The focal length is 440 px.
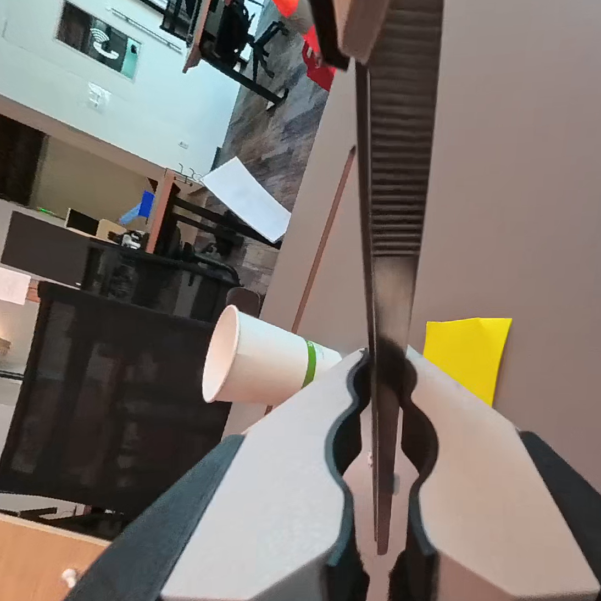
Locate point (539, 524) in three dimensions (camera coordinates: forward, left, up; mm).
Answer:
(62, -40, -37)

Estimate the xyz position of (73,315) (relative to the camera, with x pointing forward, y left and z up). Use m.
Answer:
(1.027, 0.447, -0.047)

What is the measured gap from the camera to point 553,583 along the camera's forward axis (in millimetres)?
52

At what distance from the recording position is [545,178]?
0.27 m

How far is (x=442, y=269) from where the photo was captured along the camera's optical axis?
0.33 metres

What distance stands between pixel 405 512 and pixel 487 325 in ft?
0.46

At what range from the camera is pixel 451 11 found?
1.472 ft

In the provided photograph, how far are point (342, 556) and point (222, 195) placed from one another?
2.43 metres

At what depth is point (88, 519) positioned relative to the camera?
70.59 inches

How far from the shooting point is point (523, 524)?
6.3 cm

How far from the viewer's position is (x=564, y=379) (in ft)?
0.67

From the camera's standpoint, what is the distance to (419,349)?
326 millimetres

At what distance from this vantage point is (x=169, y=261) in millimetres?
2270

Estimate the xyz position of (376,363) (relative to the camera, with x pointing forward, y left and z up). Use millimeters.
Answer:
(120, -21, -18)
